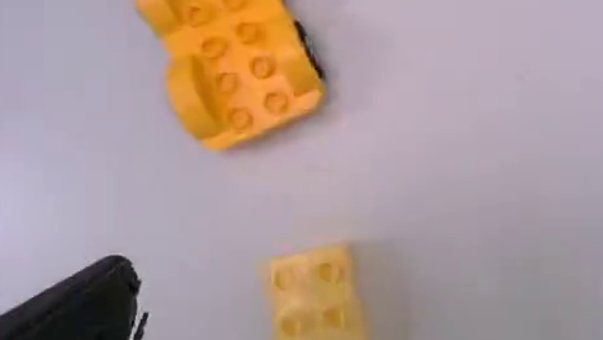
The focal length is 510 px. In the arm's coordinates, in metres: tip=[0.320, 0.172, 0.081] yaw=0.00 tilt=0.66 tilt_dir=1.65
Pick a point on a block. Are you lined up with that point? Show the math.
Block: pixel (316, 308)
Where the gripper would land if it went straight down: (398, 238)
Offset right in the image ≈ -0.031 m
Offset up in the image ≈ -0.024 m
Image right, in the arm's axes = (cos(yaw), sin(yaw)) = (cos(0.00), sin(0.00)) = (1.000, 0.000)
Image up, in the arm's axes = (-sin(yaw), cos(yaw)) = (0.000, 1.000)
Move = offset right × image right + offset up × image up = -0.031 × (1.000, 0.000) + (-0.024) × (0.000, 1.000) = (-0.031, -0.024) m
New position = tip + move = (0.320, 0.172) + (-0.031, -0.024) = (0.289, 0.148) m
Distance to move = √((-0.031)² + (-0.024)²) = 0.039 m
Lined up (within 0.02 m)? 0.039 ≥ 0.02, so no
